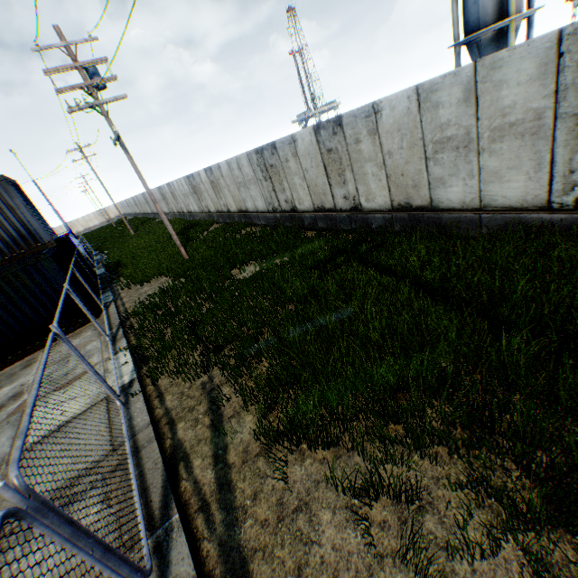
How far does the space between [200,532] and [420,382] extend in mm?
3495

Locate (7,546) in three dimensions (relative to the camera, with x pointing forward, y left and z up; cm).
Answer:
(422, 411, -377)

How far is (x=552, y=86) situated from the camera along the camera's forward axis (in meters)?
4.84

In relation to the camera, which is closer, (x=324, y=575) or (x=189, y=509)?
(x=324, y=575)

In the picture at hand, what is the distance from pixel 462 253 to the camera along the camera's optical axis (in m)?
6.14

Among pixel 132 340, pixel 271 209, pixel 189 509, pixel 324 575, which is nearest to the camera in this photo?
pixel 324 575

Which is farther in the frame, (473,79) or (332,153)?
(332,153)

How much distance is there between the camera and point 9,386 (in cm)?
902

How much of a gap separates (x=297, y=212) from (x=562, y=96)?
8881 mm

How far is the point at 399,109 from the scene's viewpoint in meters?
6.97

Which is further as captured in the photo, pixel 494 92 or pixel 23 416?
pixel 23 416

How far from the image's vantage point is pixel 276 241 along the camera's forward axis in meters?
11.2

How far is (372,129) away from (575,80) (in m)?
4.06

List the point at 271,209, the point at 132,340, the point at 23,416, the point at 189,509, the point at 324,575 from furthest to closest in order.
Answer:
the point at 271,209 → the point at 132,340 → the point at 23,416 → the point at 189,509 → the point at 324,575

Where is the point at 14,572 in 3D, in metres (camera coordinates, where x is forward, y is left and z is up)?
(3.86, 3.66, -3.78)

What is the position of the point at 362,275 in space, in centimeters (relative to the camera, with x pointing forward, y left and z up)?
(706, -180, 34)

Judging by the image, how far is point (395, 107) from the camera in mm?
7020

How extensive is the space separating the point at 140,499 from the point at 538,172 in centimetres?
871

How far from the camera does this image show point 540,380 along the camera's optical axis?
350 centimetres

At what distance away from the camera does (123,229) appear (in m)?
42.0

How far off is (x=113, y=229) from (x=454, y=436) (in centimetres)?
5446

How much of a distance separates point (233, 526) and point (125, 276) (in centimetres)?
1500

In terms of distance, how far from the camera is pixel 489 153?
6.02 meters
